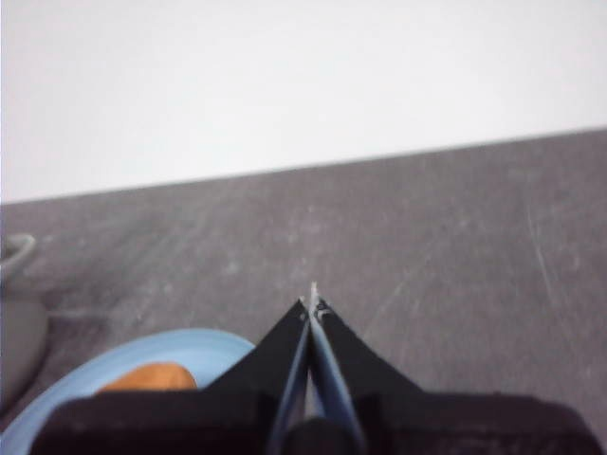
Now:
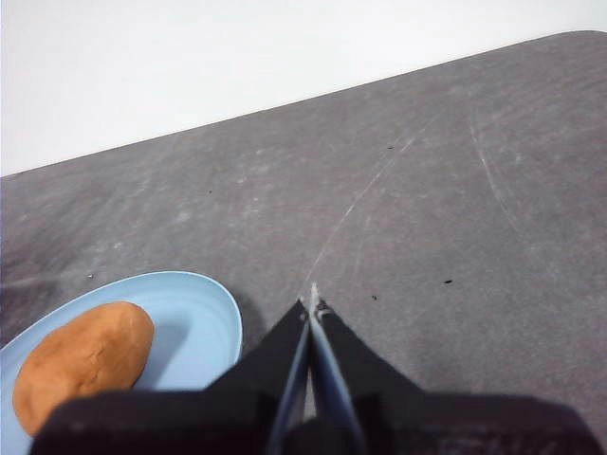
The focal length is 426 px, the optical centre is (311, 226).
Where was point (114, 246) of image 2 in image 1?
[164, 289]
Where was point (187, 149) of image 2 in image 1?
[242, 195]
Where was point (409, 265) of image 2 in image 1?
[456, 366]
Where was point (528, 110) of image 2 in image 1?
[590, 208]
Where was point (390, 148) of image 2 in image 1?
[443, 227]
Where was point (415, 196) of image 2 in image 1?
[467, 287]
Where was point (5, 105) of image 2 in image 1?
[81, 132]
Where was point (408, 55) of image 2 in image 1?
[468, 130]
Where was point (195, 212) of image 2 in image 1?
[245, 265]
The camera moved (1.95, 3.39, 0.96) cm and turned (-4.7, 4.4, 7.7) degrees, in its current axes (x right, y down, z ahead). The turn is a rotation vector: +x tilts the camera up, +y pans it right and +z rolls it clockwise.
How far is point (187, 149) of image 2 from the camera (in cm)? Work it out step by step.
Same point in image 1: (242, 195)
Lens distortion: small
Corrected for the turn = (242, 195) rotated by (4.7, -4.4, -7.7) degrees = (201, 171)
Disparity in y = 171 − 149 = 22 px
Pixels from centre = 171 − 226 = -55 px
Depth = (focal length × move down − pixels from centre × move ahead) ÷ disparity = (426 × 3.39 − (-55) × 0.96) ÷ 22 = (1444.14 − (-52.8)) ÷ 22 = 1496.94 ÷ 22 = 68.0 cm
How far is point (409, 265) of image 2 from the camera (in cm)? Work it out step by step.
Same point in image 1: (456, 366)
Lens distortion: small
Corrected for the turn = (456, 366) rotated by (4.7, -4.4, -7.7) degrees = (432, 308)
Disparity in y = 308 − 265 = 43 px
Pixels from centre = 308 − 226 = 82 px
Depth = (focal length × move down − pixels from centre × move ahead) ÷ disparity = (426 × 3.39 − 82 × 0.96) ÷ 43 = (1444.14 − 78.72) ÷ 43 = 1365.42 ÷ 43 = 31.8 cm
